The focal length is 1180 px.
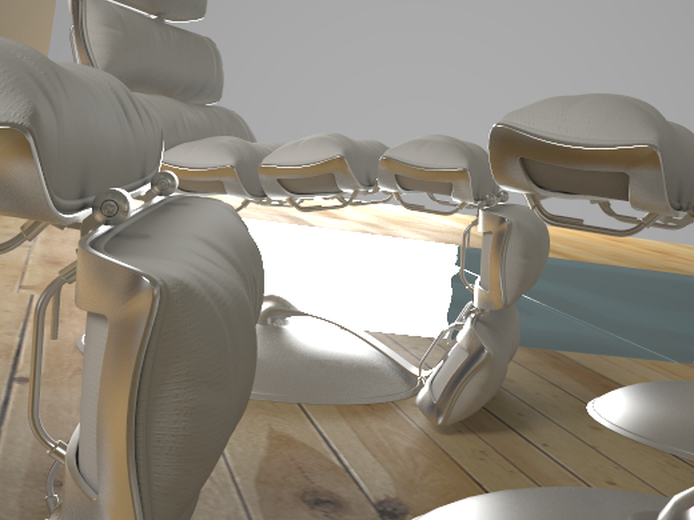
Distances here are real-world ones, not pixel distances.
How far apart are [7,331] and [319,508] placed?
835 millimetres

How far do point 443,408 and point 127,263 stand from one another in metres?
1.09

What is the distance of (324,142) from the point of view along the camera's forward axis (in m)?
1.62

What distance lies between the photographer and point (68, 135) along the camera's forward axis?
23.4 inches

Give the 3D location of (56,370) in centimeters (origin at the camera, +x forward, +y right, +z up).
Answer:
(166, -39, -15)

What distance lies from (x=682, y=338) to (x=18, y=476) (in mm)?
2128

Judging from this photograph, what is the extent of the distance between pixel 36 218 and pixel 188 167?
1072mm

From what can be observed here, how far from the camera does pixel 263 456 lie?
1377mm

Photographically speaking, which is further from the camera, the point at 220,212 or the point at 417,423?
the point at 417,423

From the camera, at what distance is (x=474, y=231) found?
610 cm

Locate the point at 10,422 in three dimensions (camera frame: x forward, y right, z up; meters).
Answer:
(1.38, -0.38, -0.18)

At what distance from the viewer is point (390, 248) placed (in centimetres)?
433

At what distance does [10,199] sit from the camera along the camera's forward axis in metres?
0.54

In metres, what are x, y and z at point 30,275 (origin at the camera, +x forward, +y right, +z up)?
(2.47, -0.65, -0.03)

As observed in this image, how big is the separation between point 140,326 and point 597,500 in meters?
0.75

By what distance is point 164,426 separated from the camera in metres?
0.53

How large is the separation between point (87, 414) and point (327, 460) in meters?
0.86

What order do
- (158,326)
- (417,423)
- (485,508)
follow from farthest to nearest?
(417,423) → (485,508) → (158,326)

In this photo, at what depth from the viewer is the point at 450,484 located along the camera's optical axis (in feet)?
4.49

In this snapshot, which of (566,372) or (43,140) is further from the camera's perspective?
(566,372)

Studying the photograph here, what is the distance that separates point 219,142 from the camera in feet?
5.49

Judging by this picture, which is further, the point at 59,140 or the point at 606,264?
the point at 606,264

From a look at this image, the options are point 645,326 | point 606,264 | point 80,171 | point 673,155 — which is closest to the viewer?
point 80,171
